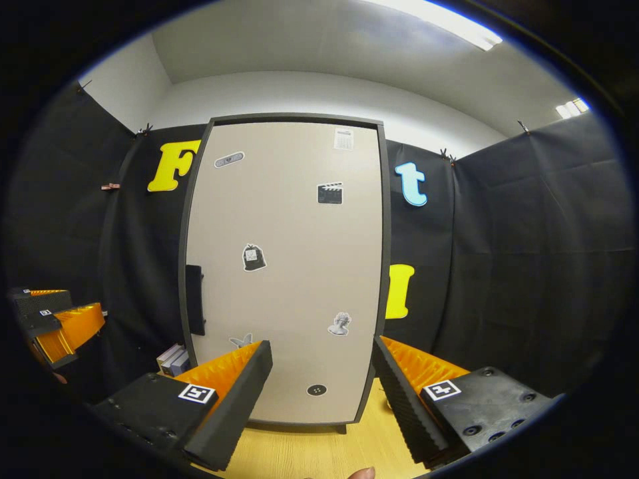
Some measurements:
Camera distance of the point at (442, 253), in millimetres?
791 millimetres.
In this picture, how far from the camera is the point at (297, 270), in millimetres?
364 millimetres.
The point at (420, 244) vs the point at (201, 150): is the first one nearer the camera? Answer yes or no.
No.
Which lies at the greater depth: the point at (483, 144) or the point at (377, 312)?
The point at (483, 144).
